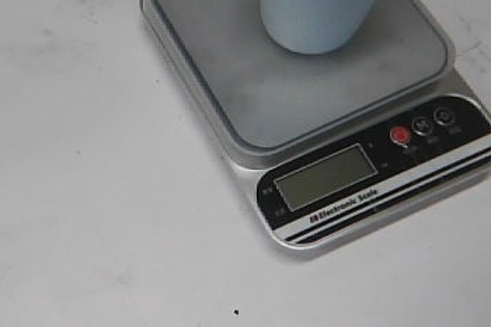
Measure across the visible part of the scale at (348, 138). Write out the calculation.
Actual size ≈ 14.5 cm
Edge pixels: (213, 131), (426, 12)
Size in the image = sqrt((426 - 213)^2 + (131 - 12)^2) = 244 px
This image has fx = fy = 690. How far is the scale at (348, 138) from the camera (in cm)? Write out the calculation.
Depth = focal length * actual size / size in the image = 690 * 14.5 / 244 = 41.0 cm
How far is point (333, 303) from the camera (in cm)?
37.4
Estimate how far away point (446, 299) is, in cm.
37.2
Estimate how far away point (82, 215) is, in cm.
40.0
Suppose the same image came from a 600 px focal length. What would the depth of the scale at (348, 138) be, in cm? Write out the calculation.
Depth = focal length * actual size / size in the image = 600 * 14.5 / 244 = 35.7 cm
